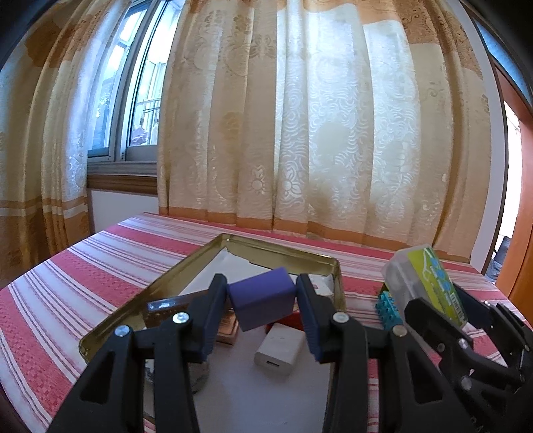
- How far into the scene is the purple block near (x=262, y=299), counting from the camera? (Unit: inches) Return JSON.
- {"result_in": 4.3}
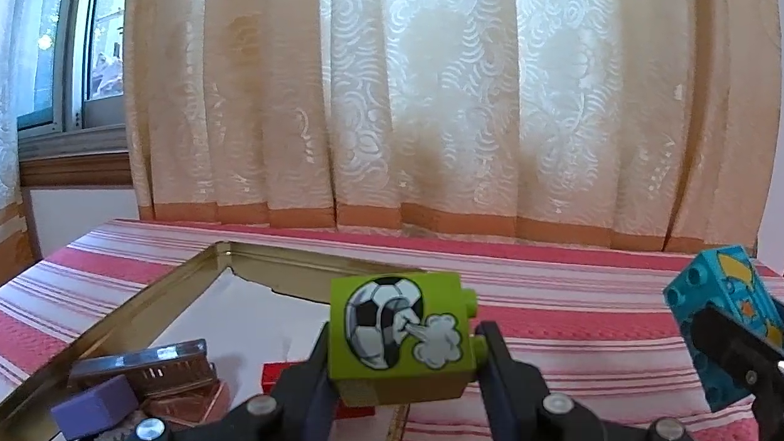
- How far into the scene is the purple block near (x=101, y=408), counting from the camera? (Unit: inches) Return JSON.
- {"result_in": 4.9}
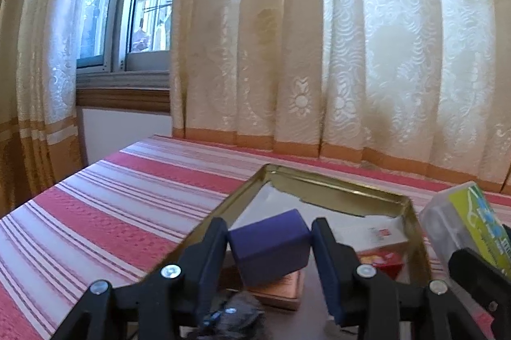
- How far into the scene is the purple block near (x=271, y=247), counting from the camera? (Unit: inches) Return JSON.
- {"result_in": 4.3}
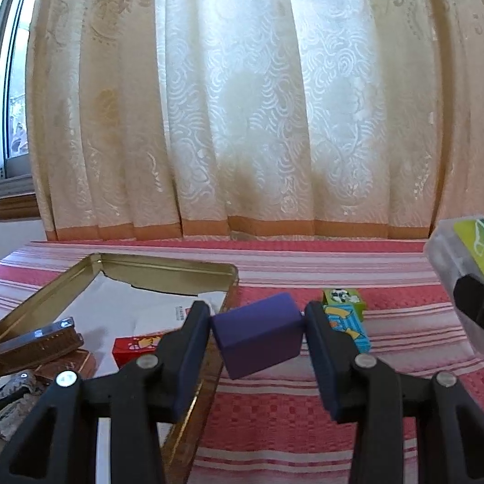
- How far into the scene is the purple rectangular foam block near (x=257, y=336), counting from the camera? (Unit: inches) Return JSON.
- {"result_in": 4.3}
